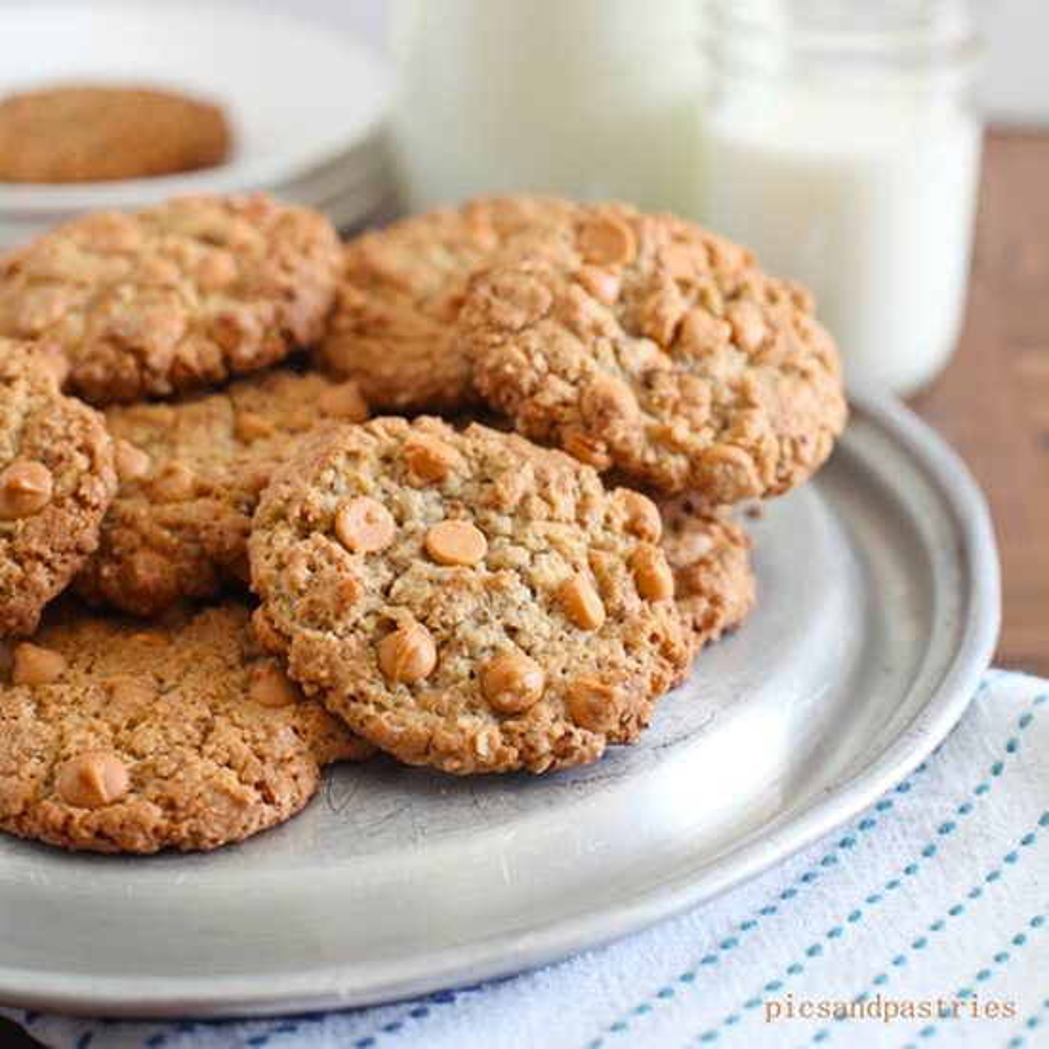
Does the butterscotch oatmeal cookie located at (466, 597) surpass 3.5 centimeters in width? Yes or no? Yes.
I'm wondering whether the milk located at (855, 210) is less wide than 3 centimeters. Yes or no? No.
Give me the direct distance from the butterscotch oatmeal cookie located at (466, 597) to the milk located at (855, 210). Best guess: 20.8 centimeters.
How far does the milk located at (855, 210) lie from the point of view of this shot? Depth: 62.0 centimeters.
What distance is the butterscotch oatmeal cookie located at (466, 597) from the camera at? Close to 45.1 centimeters.
